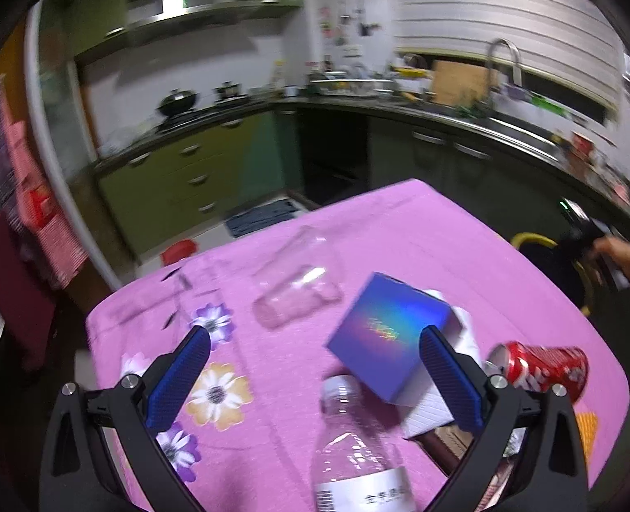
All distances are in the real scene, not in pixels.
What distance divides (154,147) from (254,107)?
0.714m

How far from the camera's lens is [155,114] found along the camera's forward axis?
145.0 centimetres

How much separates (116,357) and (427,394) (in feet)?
1.188

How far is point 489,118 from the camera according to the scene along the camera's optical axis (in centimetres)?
88.2

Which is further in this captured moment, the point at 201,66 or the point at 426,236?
the point at 201,66

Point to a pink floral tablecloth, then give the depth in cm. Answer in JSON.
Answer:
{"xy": [399, 235], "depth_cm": 36.6}

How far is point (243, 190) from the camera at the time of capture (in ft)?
5.802

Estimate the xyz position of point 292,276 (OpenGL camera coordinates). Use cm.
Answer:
(-2.9, -2.5, -31.8)

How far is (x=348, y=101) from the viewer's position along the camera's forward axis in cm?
112.9

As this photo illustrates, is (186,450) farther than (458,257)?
No

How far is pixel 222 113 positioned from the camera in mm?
1379

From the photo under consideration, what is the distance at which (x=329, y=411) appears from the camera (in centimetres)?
19.0

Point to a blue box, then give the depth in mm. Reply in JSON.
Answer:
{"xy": [393, 332], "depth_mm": 170}

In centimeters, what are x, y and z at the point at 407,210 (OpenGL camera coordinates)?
(15.6, 7.8, -40.5)

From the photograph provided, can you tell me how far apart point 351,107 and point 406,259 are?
0.980 m

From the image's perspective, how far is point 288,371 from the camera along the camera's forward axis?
232 millimetres

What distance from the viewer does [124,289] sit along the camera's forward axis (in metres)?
0.307

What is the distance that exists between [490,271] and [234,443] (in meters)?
0.378

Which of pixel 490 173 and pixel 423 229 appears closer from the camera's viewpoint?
pixel 423 229
